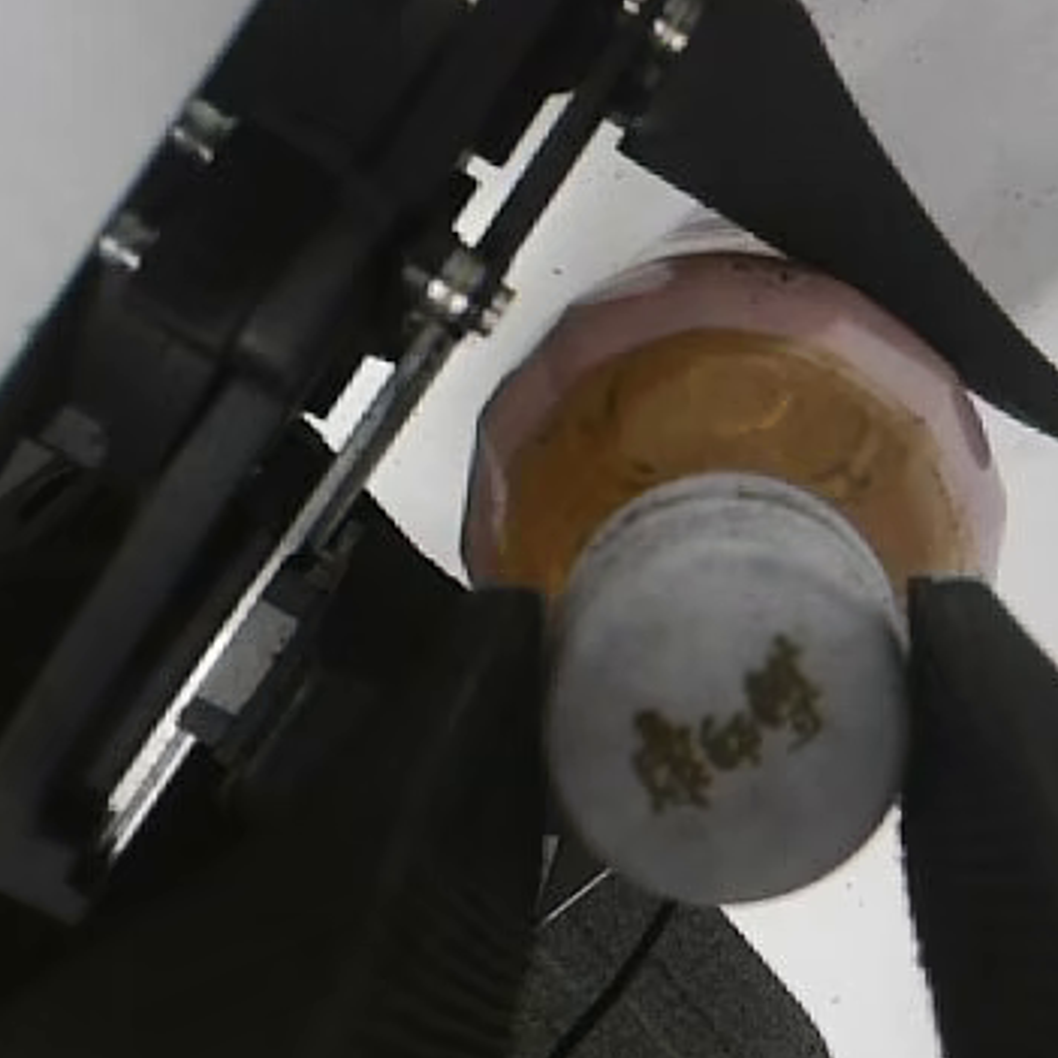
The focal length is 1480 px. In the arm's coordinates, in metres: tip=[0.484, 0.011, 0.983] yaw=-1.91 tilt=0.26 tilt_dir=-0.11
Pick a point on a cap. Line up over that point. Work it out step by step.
Cap: pixel (724, 721)
Going straight down, the gripper lands at: (731, 704)
Gap right in the image ≈ 0.001 m
Gap up in the image ≈ 0.004 m
Image right, in the arm's axes = (cos(yaw), sin(yaw)) = (cos(-1.91), sin(-1.91)) = (-0.333, -0.943)
Image up, in the arm's axes = (-sin(yaw), cos(yaw)) = (0.943, -0.333)
Move = gap right · image right + gap up · image up = 0.001 · (-0.333, -0.943) + 0.004 · (0.943, -0.333) = (0.003, -0.002) m
Target = tip + move = (0.484, 0.011) + (0.003, -0.002) = (0.487, 0.009) m
Length of the move = √(0.003² + (-0.002)²) = 0.004 m
Lined up before the move (within 0.02 m)? 0.004 < 0.02, so yes
